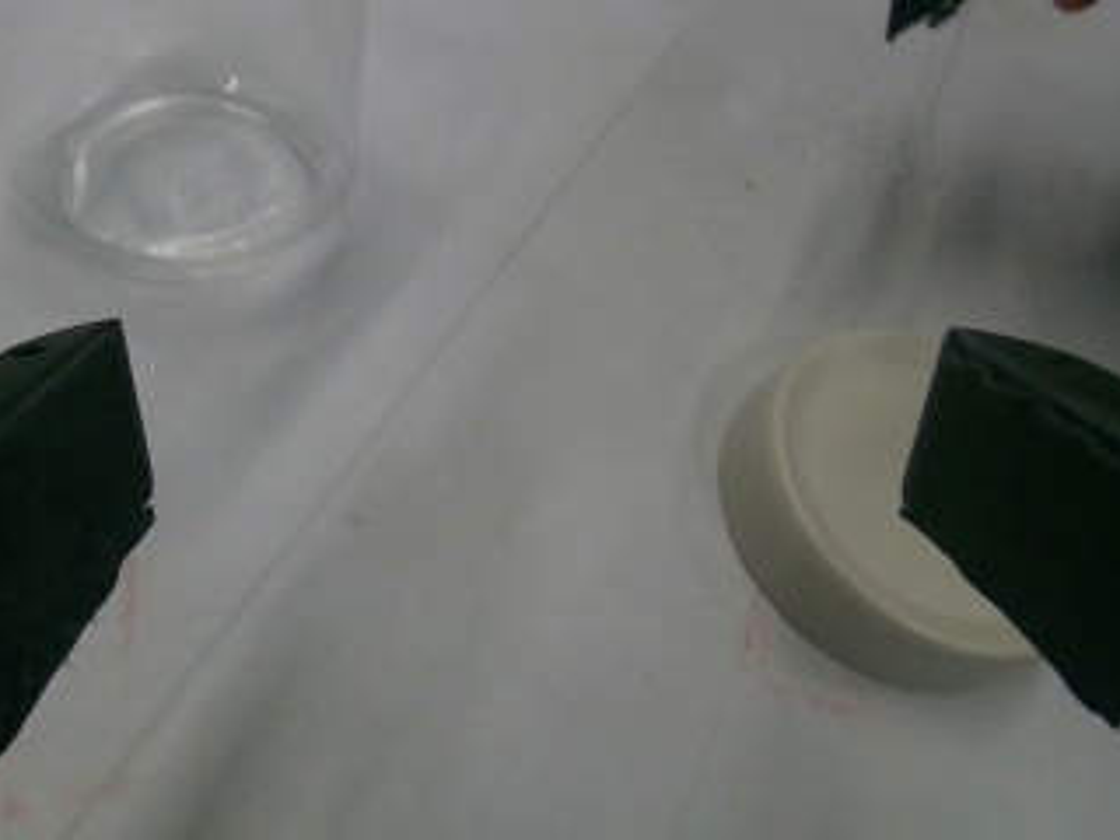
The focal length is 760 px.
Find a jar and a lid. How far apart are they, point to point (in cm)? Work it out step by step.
Jar: pixel (204, 166), depth ≈ 19.9 cm
Lid: pixel (859, 505), depth ≈ 16.1 cm
Offset in the image plane ≈ 17.5 cm
Depth offset = 19.9 - 16.1 = 3.8 cm
Distance = sqrt(offset in the image plane^2 + depth offset^2) = sqrt(17.5^2 + 3.8^2) = 17.9 cm
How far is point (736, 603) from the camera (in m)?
0.166
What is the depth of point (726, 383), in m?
0.196
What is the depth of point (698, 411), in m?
0.189
